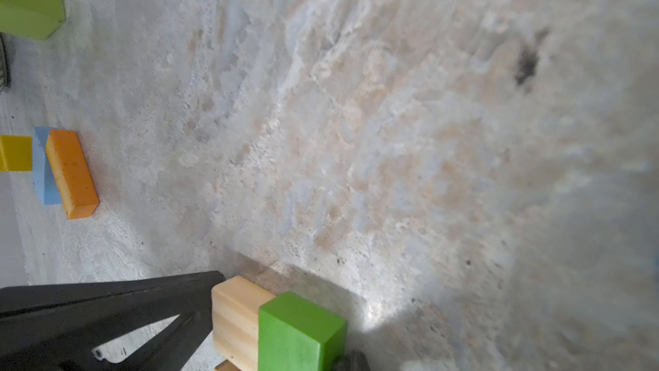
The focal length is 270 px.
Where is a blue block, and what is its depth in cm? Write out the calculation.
Pixel: (46, 189)
Edge pixels: (42, 127), (48, 204)
Apparent size = √((48 − 42)² + (204 − 127)²) = 77 px
Real size ≈ 6.5 cm
Depth = focal length × real size / apparent size = 270 × 6.5 / 77 = 22.8 cm
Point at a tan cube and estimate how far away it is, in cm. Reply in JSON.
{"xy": [238, 296], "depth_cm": 11.1}
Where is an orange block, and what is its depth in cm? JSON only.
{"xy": [62, 147], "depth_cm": 20.5}
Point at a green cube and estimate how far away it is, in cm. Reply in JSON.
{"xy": [302, 333], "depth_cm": 8.9}
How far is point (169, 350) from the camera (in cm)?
11.4
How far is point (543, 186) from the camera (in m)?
0.06
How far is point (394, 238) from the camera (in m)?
0.08
